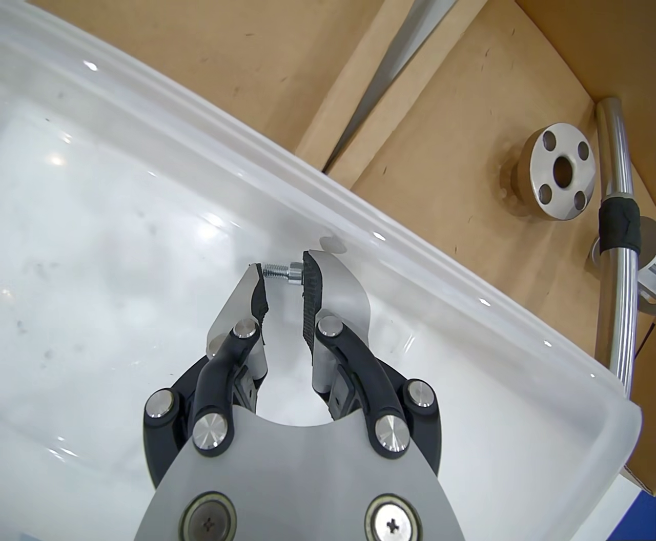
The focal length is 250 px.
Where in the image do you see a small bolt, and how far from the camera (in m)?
[288, 271], 0.136 m

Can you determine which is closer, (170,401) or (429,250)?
(170,401)

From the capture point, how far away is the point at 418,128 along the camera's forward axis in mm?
150

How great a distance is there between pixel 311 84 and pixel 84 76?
119 mm

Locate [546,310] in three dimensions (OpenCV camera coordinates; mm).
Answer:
(181, 46, 178)

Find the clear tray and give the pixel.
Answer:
(359, 204)

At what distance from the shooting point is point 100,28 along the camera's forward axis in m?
0.120

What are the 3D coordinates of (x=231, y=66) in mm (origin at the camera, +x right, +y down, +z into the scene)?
(-45, -101, 133)

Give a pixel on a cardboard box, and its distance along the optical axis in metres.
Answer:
(451, 128), 0.154 metres

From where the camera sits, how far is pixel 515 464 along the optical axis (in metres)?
0.191

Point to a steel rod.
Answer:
(614, 152)

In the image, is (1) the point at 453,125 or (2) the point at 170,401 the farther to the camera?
(1) the point at 453,125

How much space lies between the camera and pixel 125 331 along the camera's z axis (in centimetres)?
13.6

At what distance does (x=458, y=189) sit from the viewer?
0.158m

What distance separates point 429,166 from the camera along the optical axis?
0.502 feet

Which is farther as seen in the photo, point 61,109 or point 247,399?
point 61,109

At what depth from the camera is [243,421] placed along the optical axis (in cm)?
6.0

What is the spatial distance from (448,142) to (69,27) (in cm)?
22.5

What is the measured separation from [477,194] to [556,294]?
11.1cm

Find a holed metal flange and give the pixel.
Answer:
(562, 171)

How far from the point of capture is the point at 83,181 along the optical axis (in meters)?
0.129

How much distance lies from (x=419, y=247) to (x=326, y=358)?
0.101 metres
